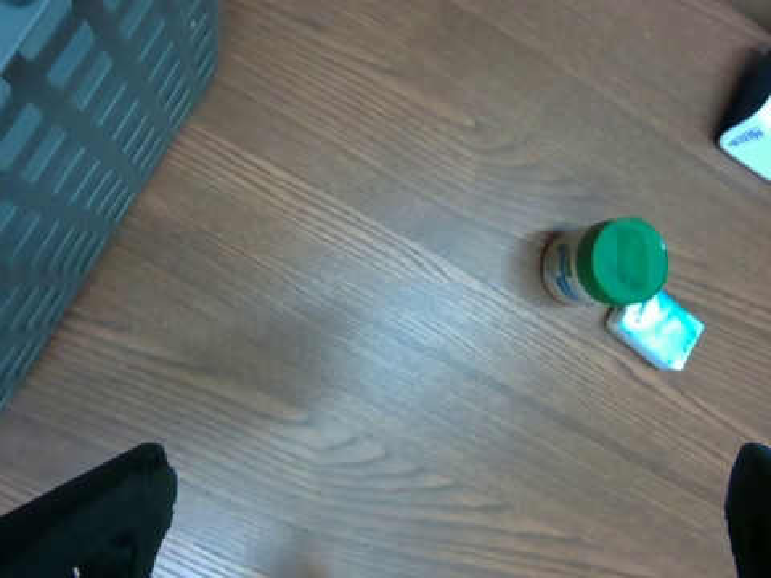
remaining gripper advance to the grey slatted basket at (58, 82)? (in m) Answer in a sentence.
Ignoring sideways offset, the grey slatted basket at (58, 82) is ahead of the fingertips along the tool axis by 0.134 metres.
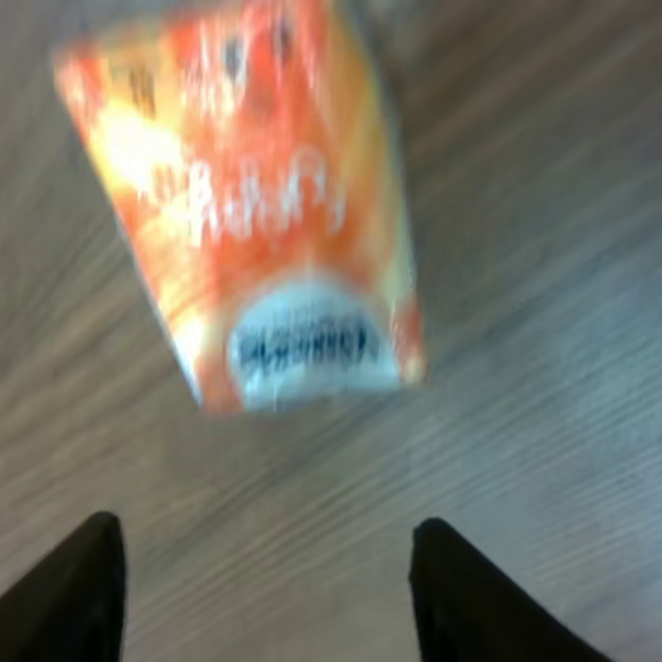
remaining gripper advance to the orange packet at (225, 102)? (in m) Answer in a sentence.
Ignoring sideways offset, the orange packet at (225, 102) is ahead of the fingertips along the tool axis by 0.032 metres.
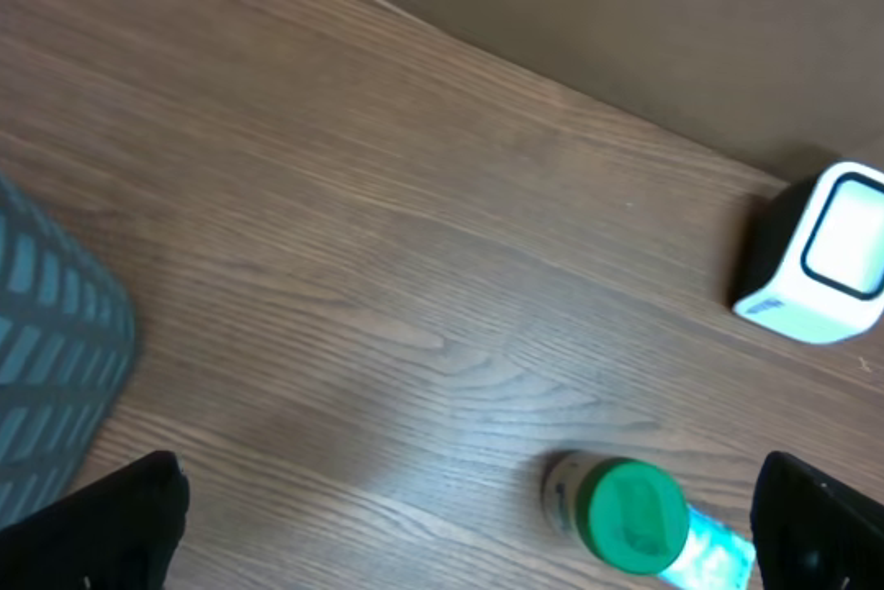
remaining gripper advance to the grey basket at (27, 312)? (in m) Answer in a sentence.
Ignoring sideways offset, the grey basket at (27, 312) is ahead of the fingertips along the tool axis by 0.111 metres.
